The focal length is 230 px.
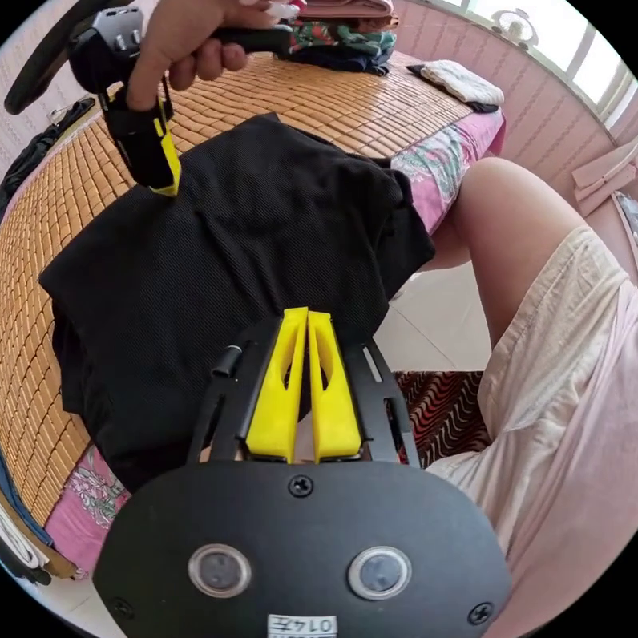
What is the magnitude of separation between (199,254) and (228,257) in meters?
0.03

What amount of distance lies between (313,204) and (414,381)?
1.373 ft

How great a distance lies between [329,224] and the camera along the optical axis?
0.21 meters

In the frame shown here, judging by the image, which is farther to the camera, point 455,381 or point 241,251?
point 455,381

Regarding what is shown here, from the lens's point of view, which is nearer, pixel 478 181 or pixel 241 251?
pixel 241 251

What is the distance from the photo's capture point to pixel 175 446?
0.508ft

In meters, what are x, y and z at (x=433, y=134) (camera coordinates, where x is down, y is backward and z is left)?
(-0.351, -0.312, -0.226)

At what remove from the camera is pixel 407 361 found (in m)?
0.74

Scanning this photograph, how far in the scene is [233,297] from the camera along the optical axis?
0.627ft

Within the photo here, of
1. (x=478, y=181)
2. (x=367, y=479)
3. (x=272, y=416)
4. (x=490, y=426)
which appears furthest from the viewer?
(x=478, y=181)

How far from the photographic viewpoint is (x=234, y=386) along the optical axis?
0.250 feet

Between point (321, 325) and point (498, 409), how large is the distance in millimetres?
227

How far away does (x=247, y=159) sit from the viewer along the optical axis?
0.669 ft

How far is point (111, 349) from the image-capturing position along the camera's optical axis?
0.15 meters

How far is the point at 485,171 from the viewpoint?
27.1 centimetres

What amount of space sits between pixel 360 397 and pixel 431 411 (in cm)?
34.0

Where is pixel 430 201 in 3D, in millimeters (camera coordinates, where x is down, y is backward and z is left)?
(-170, -281, -167)

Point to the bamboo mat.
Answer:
(26,236)

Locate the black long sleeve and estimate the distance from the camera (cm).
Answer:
(242, 254), 19.5 cm
